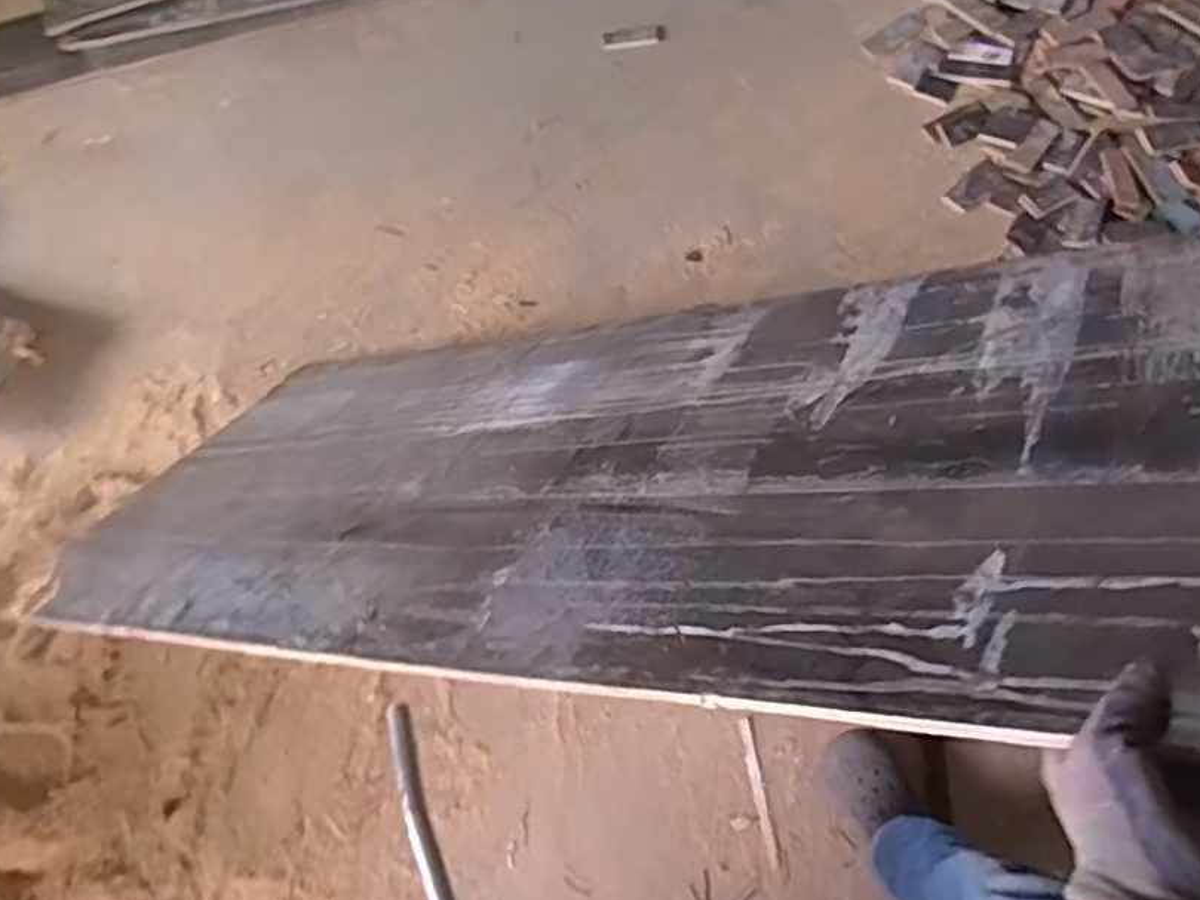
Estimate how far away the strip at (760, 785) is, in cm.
138.0
